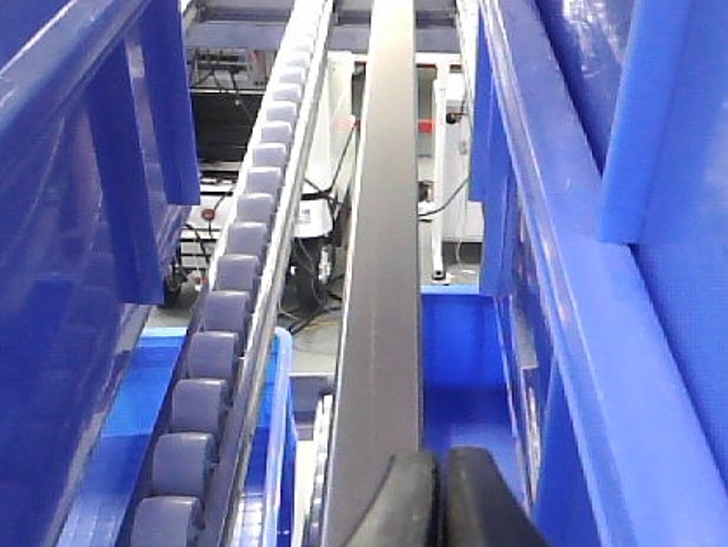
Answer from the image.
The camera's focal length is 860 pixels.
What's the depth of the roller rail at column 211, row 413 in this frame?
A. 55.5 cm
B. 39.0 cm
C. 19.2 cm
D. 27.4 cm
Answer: B
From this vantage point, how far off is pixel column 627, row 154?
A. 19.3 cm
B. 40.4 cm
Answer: A
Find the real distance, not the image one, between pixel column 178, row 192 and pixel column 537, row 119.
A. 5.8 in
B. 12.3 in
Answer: B
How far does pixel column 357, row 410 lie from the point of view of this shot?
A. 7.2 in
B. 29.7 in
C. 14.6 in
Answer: C
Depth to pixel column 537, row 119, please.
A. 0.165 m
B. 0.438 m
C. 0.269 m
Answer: C
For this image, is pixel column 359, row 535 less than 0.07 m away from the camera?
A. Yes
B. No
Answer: B
